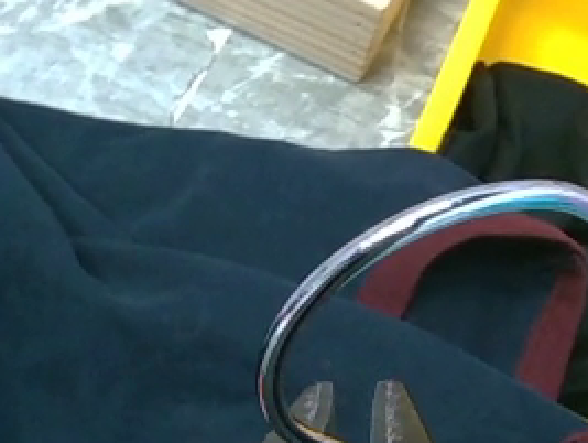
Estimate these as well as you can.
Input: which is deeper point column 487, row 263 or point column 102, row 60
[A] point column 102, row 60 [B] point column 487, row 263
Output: A
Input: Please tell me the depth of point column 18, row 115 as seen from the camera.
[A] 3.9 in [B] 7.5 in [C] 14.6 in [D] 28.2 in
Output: C
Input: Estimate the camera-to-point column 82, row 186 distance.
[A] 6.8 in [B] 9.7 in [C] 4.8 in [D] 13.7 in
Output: D
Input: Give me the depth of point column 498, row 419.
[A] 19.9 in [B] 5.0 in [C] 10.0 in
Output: C
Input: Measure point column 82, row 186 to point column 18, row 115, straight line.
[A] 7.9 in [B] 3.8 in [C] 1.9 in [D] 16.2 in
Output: C
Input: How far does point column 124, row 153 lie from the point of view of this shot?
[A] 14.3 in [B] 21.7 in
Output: A
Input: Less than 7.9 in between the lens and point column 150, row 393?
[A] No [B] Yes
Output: A
